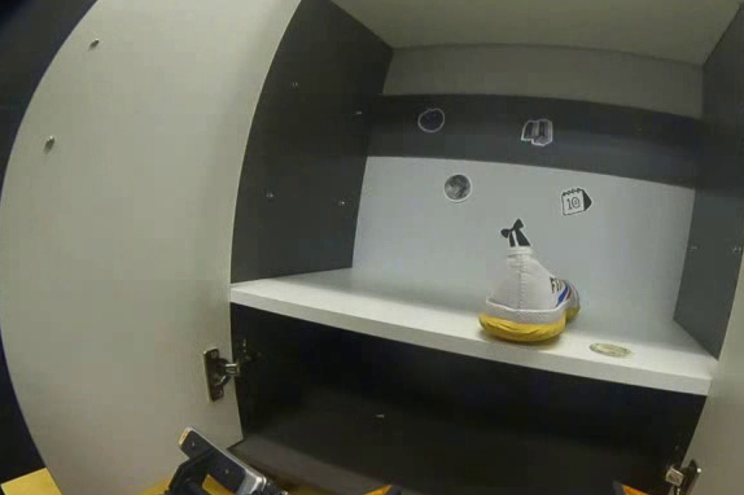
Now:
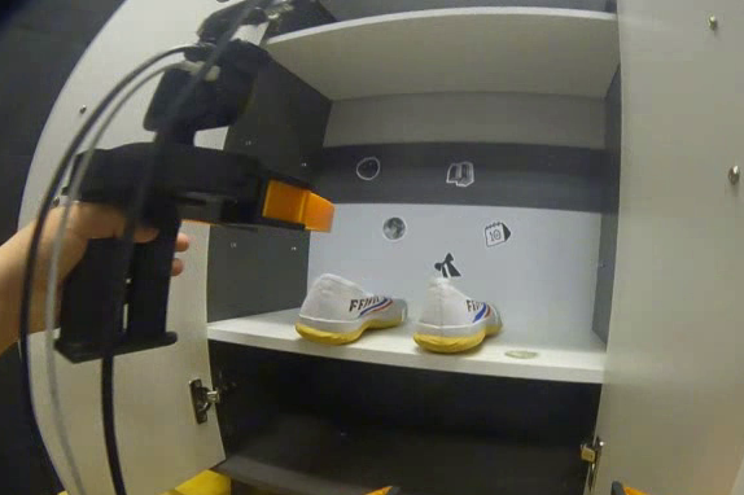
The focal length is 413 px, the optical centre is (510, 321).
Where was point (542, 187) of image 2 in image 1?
[631, 154]
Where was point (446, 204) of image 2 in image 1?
[519, 164]
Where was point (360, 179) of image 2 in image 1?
[422, 131]
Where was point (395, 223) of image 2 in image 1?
[459, 181]
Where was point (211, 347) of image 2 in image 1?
[234, 313]
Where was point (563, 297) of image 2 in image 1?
[646, 280]
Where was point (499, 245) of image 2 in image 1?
[577, 214]
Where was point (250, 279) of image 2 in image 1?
[286, 235]
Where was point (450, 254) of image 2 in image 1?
[520, 220]
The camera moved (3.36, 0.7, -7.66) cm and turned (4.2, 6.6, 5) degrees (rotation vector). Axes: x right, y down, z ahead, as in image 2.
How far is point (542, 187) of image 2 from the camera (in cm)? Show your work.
Same point in image 1: (631, 154)
Lens distortion: too large to triangulate
Depth by eye ≈ 60.5 cm
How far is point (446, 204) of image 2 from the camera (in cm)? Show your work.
Same point in image 1: (519, 164)
Lens distortion: too large to triangulate
Depth by eye ≈ 61.5 cm
